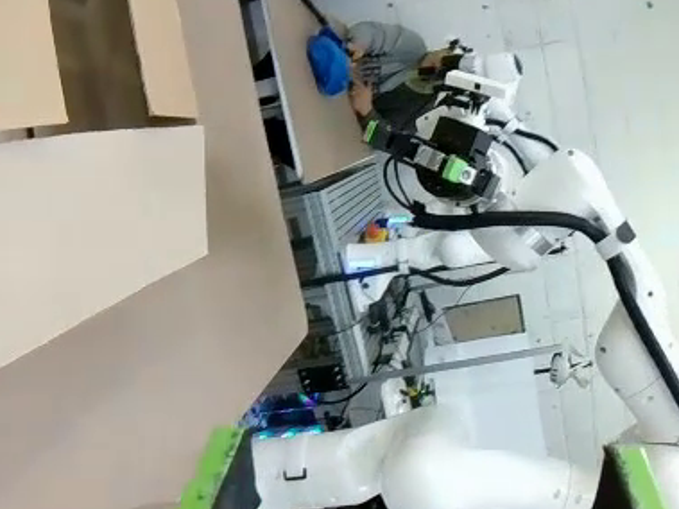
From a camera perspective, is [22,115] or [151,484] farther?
[151,484]

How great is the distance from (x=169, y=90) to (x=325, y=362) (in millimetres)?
1574

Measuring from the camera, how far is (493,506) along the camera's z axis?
747 millimetres

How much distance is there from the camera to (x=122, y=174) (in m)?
0.45

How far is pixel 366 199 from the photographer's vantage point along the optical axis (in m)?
2.40

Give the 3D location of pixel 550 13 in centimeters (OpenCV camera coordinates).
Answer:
(104.4, -123.1, 300.9)

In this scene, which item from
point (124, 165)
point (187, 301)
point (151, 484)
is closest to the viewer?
point (124, 165)

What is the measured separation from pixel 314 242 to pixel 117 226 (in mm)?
1474

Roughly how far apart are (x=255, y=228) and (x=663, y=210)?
2.83 m

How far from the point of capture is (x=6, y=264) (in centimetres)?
32.7

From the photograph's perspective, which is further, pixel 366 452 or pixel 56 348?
pixel 366 452

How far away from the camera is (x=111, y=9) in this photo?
1.855ft

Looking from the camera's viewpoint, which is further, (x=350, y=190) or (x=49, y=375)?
(x=350, y=190)

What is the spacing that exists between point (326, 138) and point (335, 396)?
2.654 ft

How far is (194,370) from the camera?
2.269 ft

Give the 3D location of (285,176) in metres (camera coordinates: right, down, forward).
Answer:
(-0.162, -0.234, 1.935)

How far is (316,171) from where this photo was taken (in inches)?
73.54

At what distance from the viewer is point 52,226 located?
0.37 meters

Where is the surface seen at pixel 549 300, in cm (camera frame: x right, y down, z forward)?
(107.9, 23.2, 322.5)

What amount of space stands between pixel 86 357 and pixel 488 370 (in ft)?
5.63

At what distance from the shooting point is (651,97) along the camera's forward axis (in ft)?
9.86

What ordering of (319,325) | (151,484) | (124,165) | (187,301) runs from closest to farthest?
(124,165) → (151,484) → (187,301) → (319,325)

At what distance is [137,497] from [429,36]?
2966 millimetres
